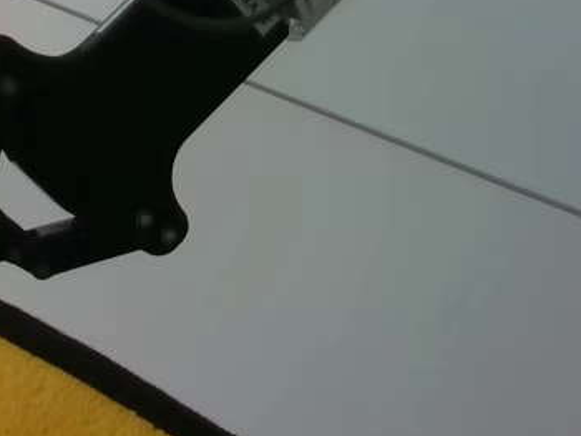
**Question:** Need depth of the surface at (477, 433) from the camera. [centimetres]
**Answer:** 50.9 centimetres.

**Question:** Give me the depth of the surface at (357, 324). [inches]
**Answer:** 21.6 inches.

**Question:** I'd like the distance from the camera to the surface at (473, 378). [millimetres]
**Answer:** 523 millimetres.

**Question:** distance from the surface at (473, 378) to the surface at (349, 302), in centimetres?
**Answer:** 7.9 centimetres.

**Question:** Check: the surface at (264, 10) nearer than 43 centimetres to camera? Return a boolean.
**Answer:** True

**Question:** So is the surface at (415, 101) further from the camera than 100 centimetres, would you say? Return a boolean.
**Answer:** False

